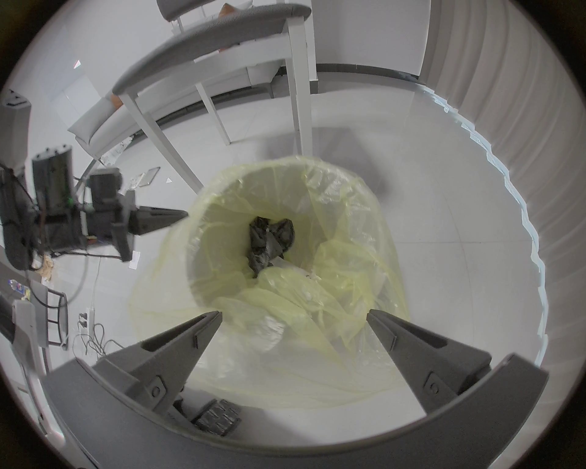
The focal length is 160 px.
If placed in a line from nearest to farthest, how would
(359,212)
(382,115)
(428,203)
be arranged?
(359,212), (428,203), (382,115)

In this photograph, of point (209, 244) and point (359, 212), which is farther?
point (209, 244)

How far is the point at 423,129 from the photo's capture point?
23.07 inches

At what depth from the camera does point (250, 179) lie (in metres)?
0.21

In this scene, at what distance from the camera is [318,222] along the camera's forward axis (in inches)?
9.06

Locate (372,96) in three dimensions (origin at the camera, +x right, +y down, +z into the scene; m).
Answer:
(0.531, -0.921, 0.773)

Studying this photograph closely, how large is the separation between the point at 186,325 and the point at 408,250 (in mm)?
470

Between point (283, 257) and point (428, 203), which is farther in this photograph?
point (428, 203)

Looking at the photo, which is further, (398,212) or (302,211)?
(398,212)

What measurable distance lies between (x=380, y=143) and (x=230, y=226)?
2.188 ft

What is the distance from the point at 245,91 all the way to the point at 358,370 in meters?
1.73

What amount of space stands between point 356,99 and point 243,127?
27.80 inches

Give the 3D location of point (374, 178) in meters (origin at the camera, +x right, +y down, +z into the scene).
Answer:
(0.270, -0.186, 0.472)

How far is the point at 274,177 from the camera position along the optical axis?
8.22 inches

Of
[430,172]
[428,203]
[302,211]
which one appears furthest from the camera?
[430,172]

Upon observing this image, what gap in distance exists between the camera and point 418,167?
476 millimetres

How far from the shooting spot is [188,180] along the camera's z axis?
15.27 inches

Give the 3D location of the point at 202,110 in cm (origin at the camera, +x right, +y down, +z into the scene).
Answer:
(-74.0, -101.5, 98.6)

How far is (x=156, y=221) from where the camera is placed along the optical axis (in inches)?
6.46

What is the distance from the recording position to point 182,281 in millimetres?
152

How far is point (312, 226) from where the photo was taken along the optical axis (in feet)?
0.82

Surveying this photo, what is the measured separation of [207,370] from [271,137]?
2.794 ft

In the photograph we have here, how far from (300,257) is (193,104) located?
1.72 metres
